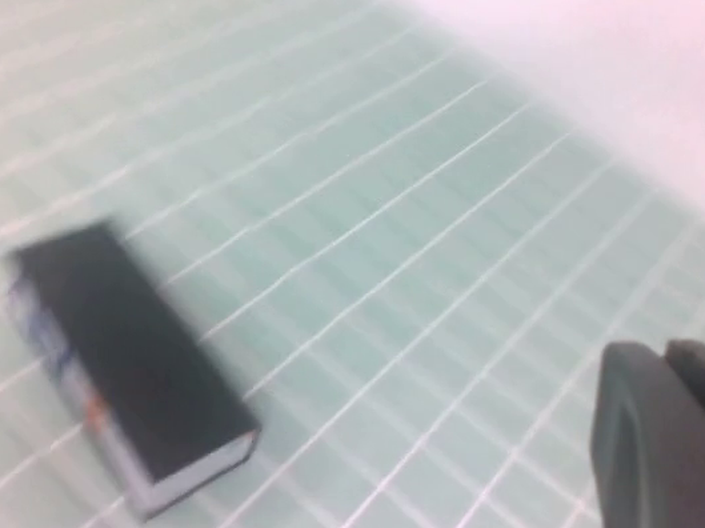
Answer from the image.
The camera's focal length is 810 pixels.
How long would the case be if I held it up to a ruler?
approximately 170mm
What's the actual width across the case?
approximately 80mm
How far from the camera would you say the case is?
approximately 437mm
